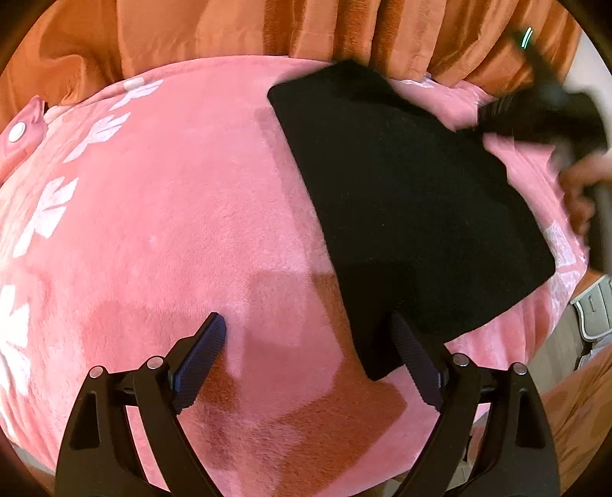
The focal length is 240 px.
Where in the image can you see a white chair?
(592, 313)

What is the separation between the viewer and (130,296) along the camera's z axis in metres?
0.11

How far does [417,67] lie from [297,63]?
27.5 centimetres

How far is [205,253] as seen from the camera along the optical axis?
13.1cm

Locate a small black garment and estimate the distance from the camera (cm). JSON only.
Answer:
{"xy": [402, 199], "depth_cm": 15.6}

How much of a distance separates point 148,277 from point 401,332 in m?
0.14

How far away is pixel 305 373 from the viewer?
0.345 feet

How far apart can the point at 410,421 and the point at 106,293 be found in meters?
0.19

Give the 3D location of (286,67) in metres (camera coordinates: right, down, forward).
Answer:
(-0.038, -0.330, 0.337)

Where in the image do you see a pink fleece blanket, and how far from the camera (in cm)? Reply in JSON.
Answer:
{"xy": [172, 229], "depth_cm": 13.7}

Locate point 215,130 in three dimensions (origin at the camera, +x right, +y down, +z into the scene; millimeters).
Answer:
(-91, -117, 201)

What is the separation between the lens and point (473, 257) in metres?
0.14

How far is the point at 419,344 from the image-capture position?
0.08m

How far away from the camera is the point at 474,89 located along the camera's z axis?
0.45 meters

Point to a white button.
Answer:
[17,132]

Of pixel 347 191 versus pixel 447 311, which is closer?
pixel 447 311

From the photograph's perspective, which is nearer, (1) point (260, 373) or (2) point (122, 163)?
(1) point (260, 373)

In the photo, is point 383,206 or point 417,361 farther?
point 383,206

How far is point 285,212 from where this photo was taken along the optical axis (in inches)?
6.07

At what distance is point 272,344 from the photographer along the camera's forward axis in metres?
0.11

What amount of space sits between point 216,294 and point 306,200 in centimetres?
8.7
